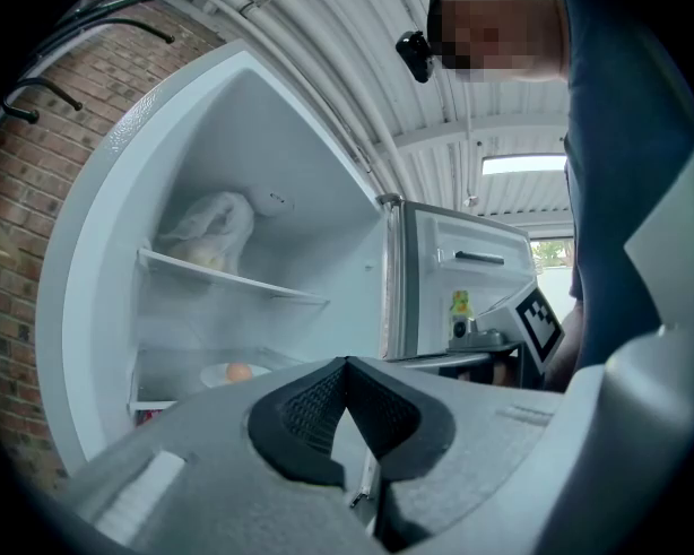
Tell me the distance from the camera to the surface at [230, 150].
around 22.8 cm
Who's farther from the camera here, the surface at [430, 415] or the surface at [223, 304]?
the surface at [223, 304]
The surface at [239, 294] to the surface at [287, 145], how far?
around 47.5 cm
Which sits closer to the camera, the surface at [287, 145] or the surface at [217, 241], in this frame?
the surface at [287, 145]
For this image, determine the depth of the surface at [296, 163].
around 27.4 cm
